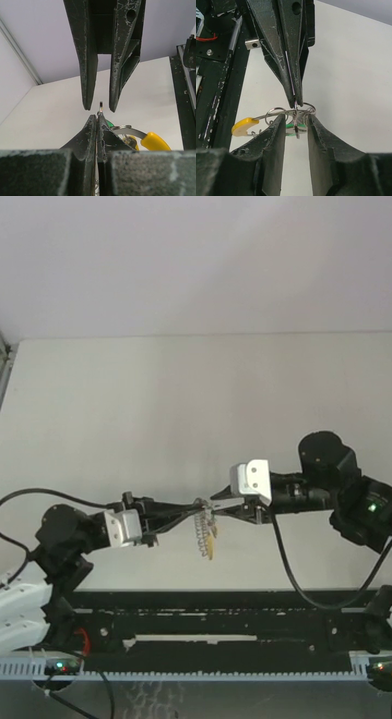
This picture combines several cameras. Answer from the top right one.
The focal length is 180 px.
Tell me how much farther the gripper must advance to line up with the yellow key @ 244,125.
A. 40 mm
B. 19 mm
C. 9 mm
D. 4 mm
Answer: B. 19 mm
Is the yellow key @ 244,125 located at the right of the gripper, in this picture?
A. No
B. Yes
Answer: A. No
